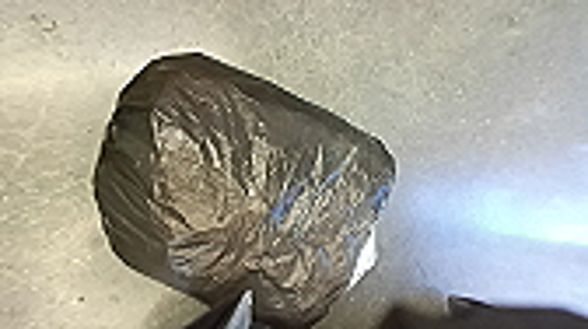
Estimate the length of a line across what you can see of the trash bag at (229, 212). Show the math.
Physical size ≈ 25.7 cm
Opposite edges: (190, 296), (286, 93)
Size in the image = √((286 - 190)² + (296 - 93)²) = 225 px
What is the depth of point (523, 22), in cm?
88.1
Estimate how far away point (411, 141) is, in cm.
69.2
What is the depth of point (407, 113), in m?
0.69
